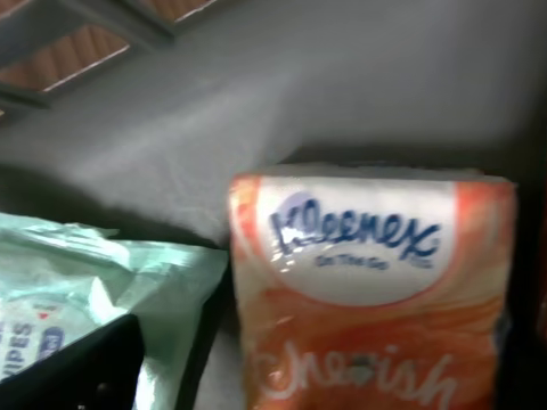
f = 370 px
How far apart are the jaw tips and the orange-and-white Kleenex pack at [374, 245]? A rough figure will do. Reply in plain English.
4 cm, roughly.
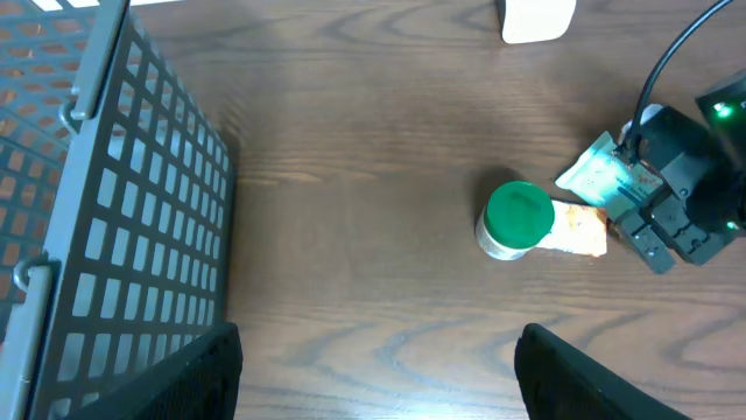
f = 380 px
How far apart are the jaw tips and the green-lidded jar at [516, 219]? A rough figure will do. Reply in plain English.
31 cm, roughly.
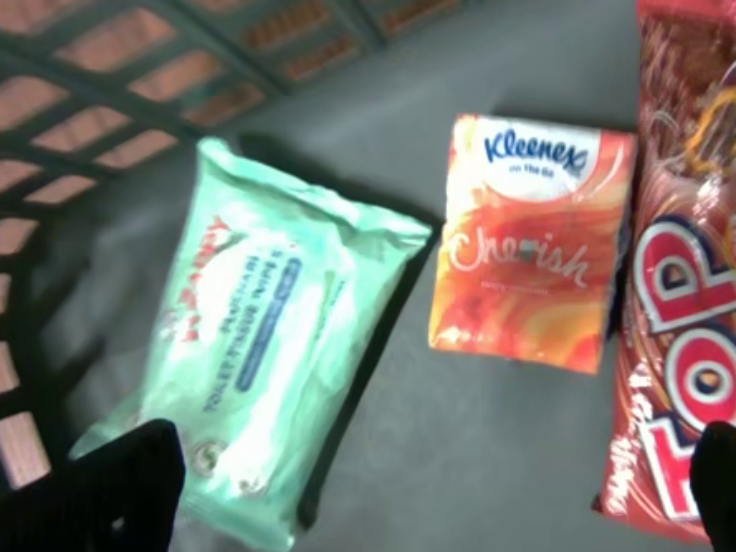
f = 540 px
How far apart are the jaw tips and the teal packet at [293, 255]? A rough figure will do. Reply in plain English.
10 cm, roughly.
